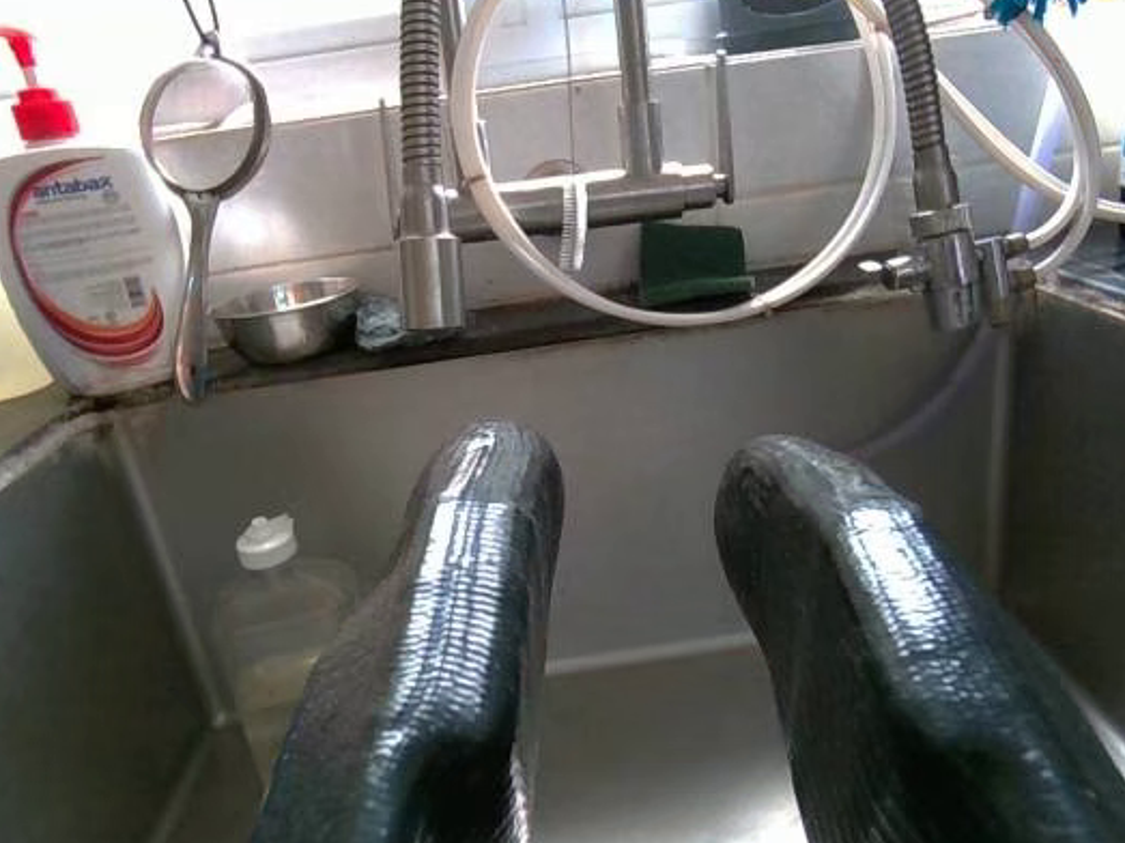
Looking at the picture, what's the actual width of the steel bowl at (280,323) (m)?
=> 0.073 m
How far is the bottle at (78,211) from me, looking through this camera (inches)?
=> 17.5 in
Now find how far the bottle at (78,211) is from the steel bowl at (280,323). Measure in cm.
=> 11.3 cm
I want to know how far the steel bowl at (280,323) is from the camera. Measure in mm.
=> 471 mm
